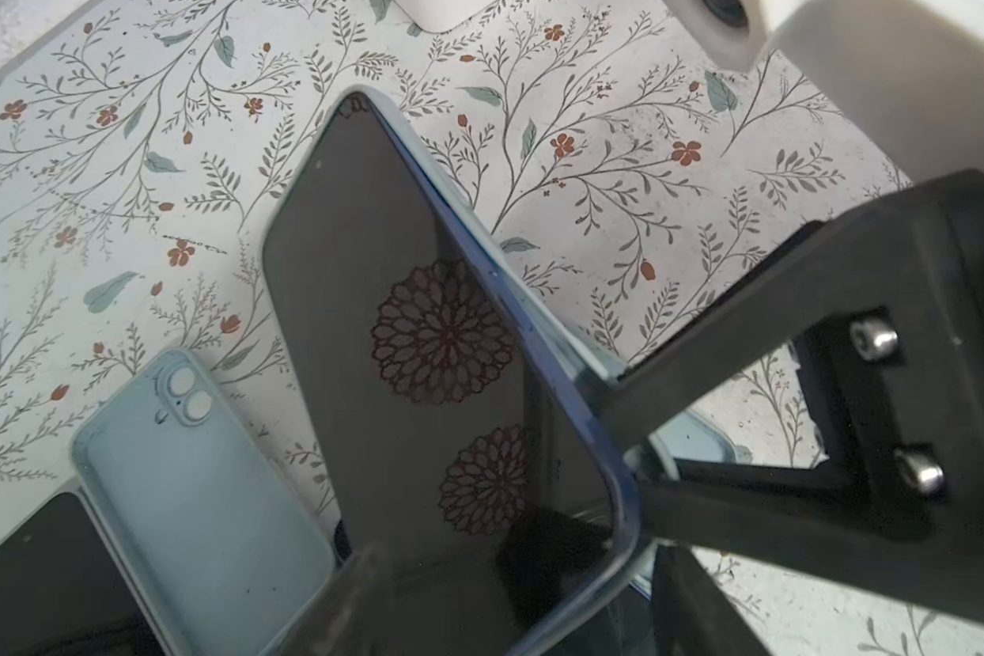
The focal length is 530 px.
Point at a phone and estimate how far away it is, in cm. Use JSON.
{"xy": [478, 475], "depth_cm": 12.3}
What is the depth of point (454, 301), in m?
0.132
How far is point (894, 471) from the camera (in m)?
0.090
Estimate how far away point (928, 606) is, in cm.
8.5
